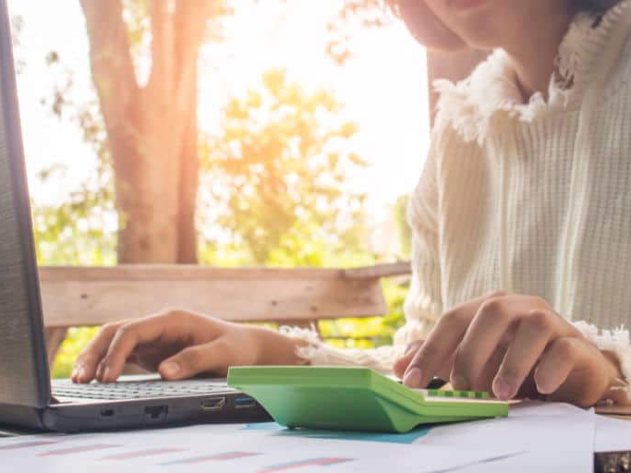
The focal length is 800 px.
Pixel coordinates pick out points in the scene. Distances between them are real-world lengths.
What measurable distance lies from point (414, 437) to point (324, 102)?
19.4 ft

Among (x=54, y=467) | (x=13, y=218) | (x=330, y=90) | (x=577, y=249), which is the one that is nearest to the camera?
(x=54, y=467)

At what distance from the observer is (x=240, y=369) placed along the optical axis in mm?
470

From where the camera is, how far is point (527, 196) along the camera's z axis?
1.35 meters

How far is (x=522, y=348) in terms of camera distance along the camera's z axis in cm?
58

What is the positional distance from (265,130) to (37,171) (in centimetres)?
228

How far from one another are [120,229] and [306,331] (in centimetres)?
277

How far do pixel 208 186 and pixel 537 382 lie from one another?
5.32 metres

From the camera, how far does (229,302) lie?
7.14 feet

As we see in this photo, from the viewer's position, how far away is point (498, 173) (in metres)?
1.44

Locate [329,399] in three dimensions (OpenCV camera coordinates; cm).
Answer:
(1, 9, 46)

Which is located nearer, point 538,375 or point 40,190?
point 538,375

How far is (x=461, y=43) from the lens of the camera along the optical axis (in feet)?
5.26

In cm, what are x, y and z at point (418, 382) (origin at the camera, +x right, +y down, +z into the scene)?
(8, 11, 60)

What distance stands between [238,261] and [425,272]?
174 inches

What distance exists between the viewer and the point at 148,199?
369 centimetres

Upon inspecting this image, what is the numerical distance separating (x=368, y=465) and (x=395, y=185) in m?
5.39

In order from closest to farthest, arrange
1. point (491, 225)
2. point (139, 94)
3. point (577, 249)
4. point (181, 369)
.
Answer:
point (181, 369) < point (577, 249) < point (491, 225) < point (139, 94)

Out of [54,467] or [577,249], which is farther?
[577,249]

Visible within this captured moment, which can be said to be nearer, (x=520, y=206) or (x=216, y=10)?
(x=520, y=206)

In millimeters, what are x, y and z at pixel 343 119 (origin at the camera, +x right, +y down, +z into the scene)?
(217, -911, 6251)

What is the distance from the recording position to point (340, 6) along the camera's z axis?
447 centimetres

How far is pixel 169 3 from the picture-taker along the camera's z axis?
3.95 meters
